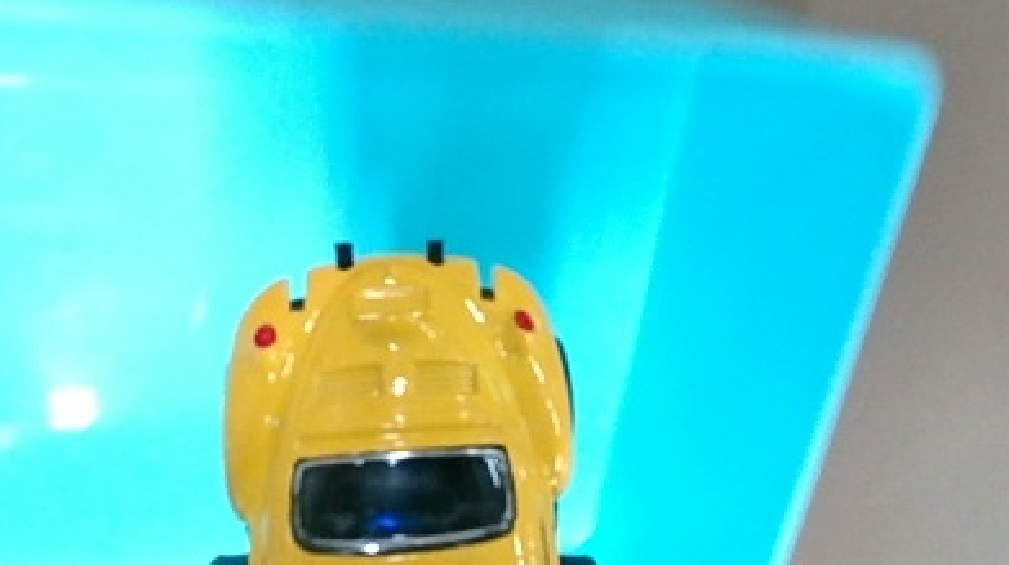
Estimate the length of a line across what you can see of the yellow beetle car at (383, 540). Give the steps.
True span ≈ 4.2 cm
Edge pixels: (251, 540), (556, 540)
Span in pixels = 556 - 251 = 305 px
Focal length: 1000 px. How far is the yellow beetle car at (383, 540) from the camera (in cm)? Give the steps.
Depth = focal length * true span / span in pixels = 1000 * 4.2 / 305 = 13.8 cm
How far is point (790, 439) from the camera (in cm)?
25.5
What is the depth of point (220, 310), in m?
0.307
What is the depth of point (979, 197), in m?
0.357
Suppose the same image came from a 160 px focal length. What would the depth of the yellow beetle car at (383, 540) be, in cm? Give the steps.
Depth = focal length * true span / span in pixels = 160 * 4.2 / 305 = 2.2 cm
